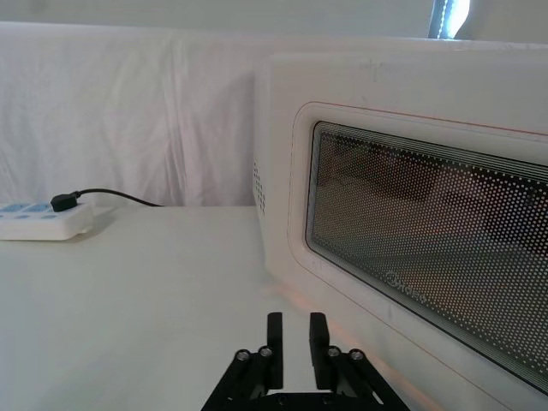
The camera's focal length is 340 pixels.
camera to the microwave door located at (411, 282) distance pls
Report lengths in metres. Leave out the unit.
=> 0.246
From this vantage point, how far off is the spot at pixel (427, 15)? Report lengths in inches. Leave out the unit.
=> 32.7
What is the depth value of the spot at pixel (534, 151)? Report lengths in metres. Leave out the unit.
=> 0.167
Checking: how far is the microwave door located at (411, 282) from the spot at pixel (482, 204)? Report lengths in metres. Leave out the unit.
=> 0.079
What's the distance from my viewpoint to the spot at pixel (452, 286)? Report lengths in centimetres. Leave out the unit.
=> 22.1
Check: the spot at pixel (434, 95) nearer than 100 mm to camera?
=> no
